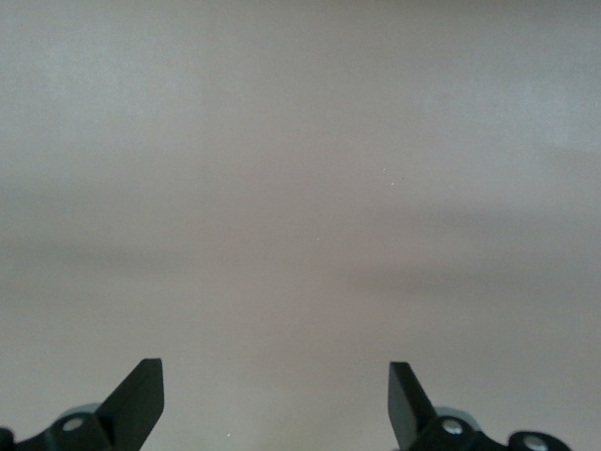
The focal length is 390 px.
Input: Need the farther of pixel x=463, y=11 and pixel x=356, y=444 from the camera.
Output: pixel x=356, y=444
Input: Need the farther of pixel x=324, y=57 and pixel x=311, y=415 from the camera.
Output: pixel x=311, y=415
Input: Need the farther of pixel x=440, y=14 and pixel x=390, y=280 from the camera.
Output: pixel x=390, y=280
Input: I want to know how far pixel x=286, y=311 is from the camera. [centimetres]
Output: 56.7
Input: Measure pixel x=390, y=280 to pixel x=463, y=11, straight line. [centimetres]
Output: 36.3
Input: In three-dimensional space, how far apart are pixel x=311, y=415 and pixel x=286, y=311 in centimetres?
Output: 18.4
Input: What's the spatial distance between pixel x=356, y=444 and pixel x=440, y=14 in centimetres?
Output: 64.2
